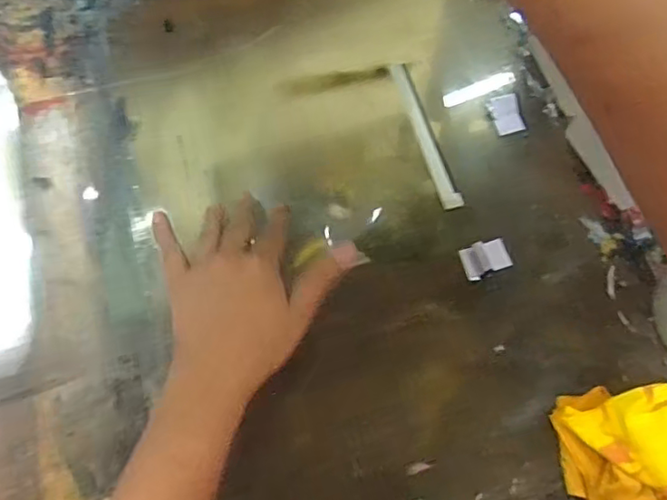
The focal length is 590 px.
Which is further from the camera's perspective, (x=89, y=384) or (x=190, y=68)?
(x=190, y=68)

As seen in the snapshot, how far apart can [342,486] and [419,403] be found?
10.6 centimetres

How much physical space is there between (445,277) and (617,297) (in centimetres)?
15.3

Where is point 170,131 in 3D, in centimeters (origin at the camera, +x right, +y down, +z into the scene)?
(-15.2, -11.3, 56.0)

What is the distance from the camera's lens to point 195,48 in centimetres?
59.4

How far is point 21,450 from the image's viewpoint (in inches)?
18.43

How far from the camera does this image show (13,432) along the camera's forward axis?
18.56 inches

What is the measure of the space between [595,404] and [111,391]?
378mm

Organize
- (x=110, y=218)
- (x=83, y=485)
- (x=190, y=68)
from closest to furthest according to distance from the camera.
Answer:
(x=83, y=485), (x=110, y=218), (x=190, y=68)

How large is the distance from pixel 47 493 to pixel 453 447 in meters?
0.340

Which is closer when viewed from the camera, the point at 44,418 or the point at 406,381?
the point at 44,418

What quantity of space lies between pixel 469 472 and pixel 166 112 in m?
0.445

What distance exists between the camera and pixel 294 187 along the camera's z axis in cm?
54.9

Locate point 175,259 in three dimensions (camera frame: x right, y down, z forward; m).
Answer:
(-0.121, 0.006, 0.467)

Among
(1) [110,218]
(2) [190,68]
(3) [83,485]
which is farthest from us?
(2) [190,68]

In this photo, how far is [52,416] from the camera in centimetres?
47.6

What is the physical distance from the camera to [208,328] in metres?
0.411

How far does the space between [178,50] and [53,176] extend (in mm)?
173

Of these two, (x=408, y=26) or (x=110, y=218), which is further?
(x=408, y=26)

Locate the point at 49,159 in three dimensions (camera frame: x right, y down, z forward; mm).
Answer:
(-257, -84, 551)

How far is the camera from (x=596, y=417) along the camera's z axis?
43.8cm

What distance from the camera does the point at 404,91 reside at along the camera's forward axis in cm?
57.1

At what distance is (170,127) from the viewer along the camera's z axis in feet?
1.846
